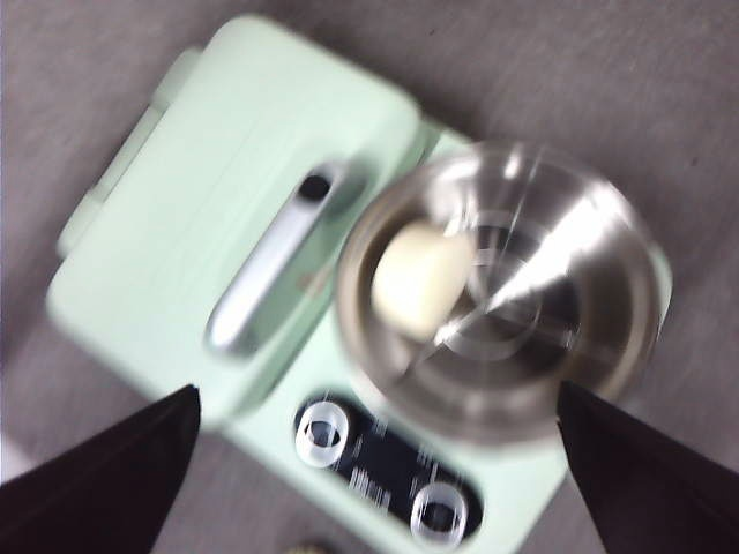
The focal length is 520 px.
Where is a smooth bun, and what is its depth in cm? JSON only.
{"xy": [422, 278], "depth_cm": 25.7}
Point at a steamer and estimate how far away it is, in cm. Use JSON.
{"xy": [601, 347], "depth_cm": 26.1}
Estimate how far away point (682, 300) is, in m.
0.365
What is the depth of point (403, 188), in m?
0.255
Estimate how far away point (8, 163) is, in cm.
45.9
